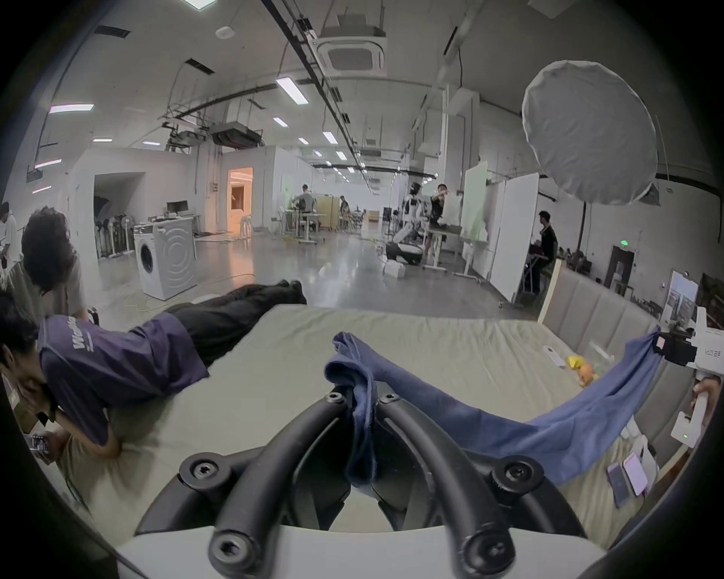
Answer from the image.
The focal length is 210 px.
Checking point x=338, y=221 against point x=454, y=311, the farther from the camera turns out to be point x=338, y=221.
From the camera's viewpoint, the closer of point x=373, y=415 and point x=250, y=256 is point x=373, y=415.
The distance between the lens and point x=205, y=284 is 2.3m.
Of point x=413, y=279 and point x=382, y=467, the camera is closer to point x=382, y=467.
The distance separating point x=338, y=221 and point x=205, y=284 is roughly 5.1m.
